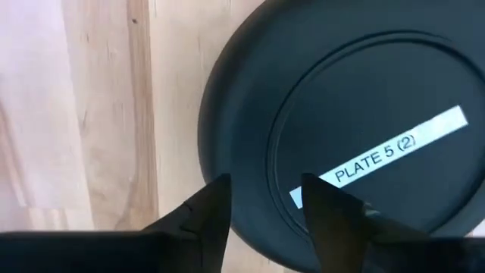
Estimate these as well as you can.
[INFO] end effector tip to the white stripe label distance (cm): 7.7
